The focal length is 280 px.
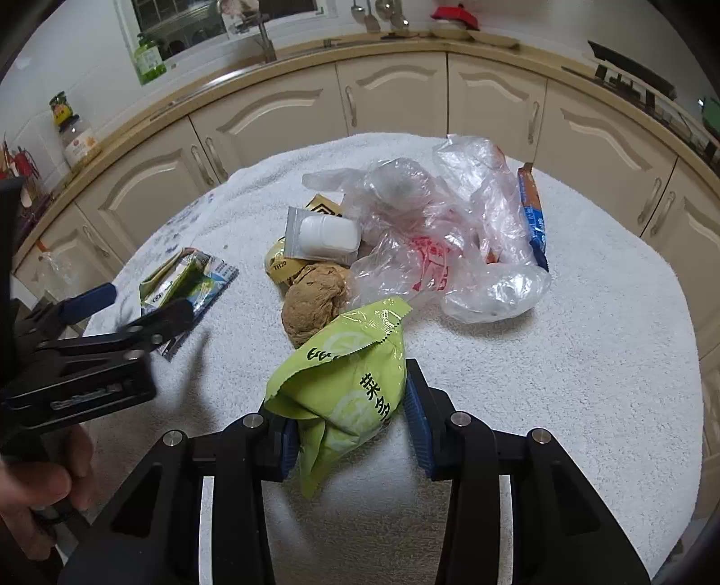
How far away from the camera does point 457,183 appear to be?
0.143 metres

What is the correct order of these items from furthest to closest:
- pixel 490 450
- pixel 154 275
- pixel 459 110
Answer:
pixel 459 110, pixel 154 275, pixel 490 450

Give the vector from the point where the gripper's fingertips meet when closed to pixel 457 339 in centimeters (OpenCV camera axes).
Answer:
(5.1, -1.4, 0.4)

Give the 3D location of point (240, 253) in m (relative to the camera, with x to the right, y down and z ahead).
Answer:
(-0.085, -0.032, 0.196)

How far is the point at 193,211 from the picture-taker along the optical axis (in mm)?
252

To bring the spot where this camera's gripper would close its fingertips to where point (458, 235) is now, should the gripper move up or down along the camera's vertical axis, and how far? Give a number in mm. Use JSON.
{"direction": "up", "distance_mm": 66}

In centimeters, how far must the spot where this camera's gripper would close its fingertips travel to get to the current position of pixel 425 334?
4.0

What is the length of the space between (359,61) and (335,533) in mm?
904

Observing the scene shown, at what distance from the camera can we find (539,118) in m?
0.513

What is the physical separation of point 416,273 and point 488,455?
83 mm

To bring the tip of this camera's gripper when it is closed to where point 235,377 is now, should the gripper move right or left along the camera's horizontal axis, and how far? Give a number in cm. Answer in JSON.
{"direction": "left", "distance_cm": 6.6}

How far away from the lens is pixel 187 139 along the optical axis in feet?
1.783

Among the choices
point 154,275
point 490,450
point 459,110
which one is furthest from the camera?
point 459,110

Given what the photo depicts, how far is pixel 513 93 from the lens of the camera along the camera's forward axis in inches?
21.02

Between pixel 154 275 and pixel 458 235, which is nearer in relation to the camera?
pixel 458 235

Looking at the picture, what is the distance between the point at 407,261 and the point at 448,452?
0.084 metres

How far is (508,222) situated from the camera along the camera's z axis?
0.440 ft

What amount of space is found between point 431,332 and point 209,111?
2.428 ft

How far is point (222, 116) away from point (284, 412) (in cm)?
75.2

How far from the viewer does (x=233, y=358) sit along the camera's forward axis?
0.476ft

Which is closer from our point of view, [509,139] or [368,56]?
[368,56]

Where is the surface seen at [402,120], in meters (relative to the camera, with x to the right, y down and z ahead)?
(0.158, -0.575, 0.775)

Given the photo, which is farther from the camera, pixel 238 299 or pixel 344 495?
pixel 238 299

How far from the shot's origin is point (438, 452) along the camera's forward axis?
0.224ft

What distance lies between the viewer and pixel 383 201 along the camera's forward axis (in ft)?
0.438

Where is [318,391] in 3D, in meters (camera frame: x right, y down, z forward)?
(-0.011, 0.030, 0.085)

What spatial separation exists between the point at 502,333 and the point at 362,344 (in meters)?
0.084
